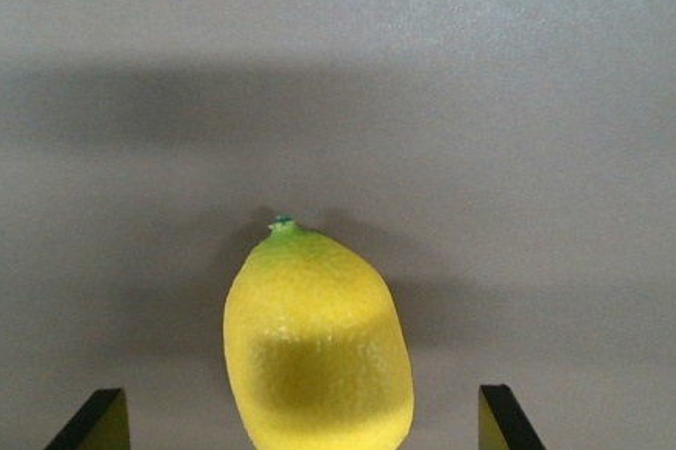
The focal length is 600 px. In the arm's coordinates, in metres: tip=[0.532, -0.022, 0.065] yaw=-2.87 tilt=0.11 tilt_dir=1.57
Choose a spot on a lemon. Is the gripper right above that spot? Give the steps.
Lemon: at (314, 344)
Spot straight below the gripper: (306, 381)
Gap right in the picture ≈ 0.002 m
Gap up in the picture ≈ 0.010 m
Picture right, in the arm's axes = (cos(yaw), sin(yaw)) = (cos(-2.87), sin(-2.87)) = (-0.963, -0.268)
Picture up, in the arm's axes = (-sin(yaw), cos(yaw)) = (0.268, -0.963)
Move = gap right × picture right + gap up × picture up = 0.002 × (-0.963, -0.268) + 0.010 × (0.268, -0.963) = (0.001, -0.010) m
Goal = tip + move = (0.532, -0.022) + (0.001, -0.010) = (0.533, -0.032) m
Distance to move = √(0.001² + (-0.010)²) = 0.010 m
Lined up (within 0.02 m)? 0.010 < 0.02, so yes
